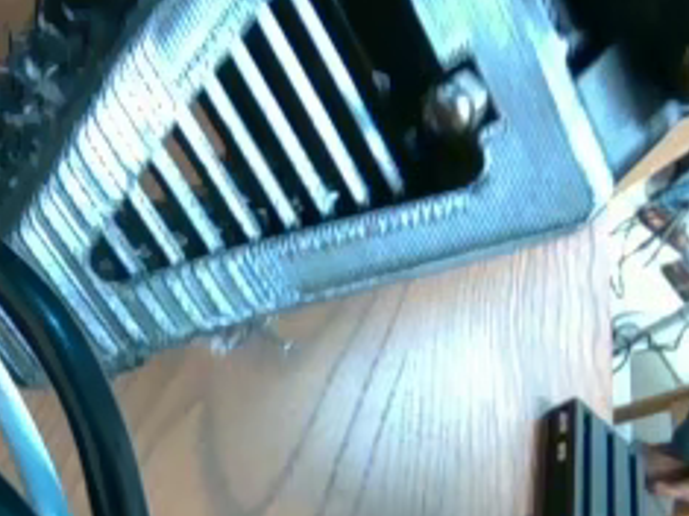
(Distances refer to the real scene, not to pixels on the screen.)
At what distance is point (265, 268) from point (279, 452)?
31.7cm

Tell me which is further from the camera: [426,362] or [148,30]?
[426,362]

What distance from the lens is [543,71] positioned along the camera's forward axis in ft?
0.397

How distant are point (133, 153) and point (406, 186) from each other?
37mm

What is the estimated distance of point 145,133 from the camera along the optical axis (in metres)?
0.106

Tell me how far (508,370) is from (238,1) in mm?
522

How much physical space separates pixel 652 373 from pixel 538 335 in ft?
6.989

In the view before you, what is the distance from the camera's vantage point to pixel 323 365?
479mm

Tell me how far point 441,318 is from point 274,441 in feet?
0.627

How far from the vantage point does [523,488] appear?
0.546m

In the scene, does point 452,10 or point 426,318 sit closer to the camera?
point 452,10

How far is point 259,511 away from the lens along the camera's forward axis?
393 mm

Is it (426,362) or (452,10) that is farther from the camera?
(426,362)

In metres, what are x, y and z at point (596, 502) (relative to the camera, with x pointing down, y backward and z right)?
(0.133, -0.547, 0.132)

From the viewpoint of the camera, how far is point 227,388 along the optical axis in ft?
1.377

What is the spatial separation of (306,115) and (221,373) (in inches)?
12.50

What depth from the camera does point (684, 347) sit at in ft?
8.765

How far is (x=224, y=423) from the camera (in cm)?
40.7

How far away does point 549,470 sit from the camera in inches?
22.52

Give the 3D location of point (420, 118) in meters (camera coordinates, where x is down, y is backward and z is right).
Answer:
(-0.017, -0.121, 0.008)

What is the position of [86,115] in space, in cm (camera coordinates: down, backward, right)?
(-1.6, -10.6, -3.0)
